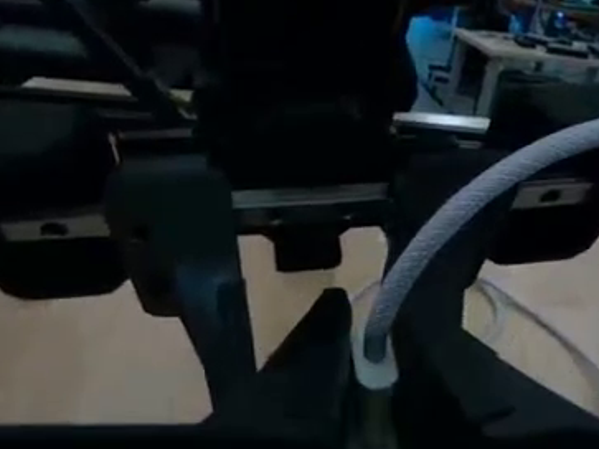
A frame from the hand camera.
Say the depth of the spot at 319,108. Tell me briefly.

From the lens, the spot at 319,108 is about 0.136 m away.

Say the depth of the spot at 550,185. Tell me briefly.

From the lens, the spot at 550,185 is about 0.134 m away.

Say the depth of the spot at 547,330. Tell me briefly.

From the lens, the spot at 547,330 is about 0.334 m away.

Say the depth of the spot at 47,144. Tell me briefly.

From the lens, the spot at 47,144 is about 0.116 m away.

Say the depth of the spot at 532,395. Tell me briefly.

From the lens, the spot at 532,395 is about 0.062 m away.

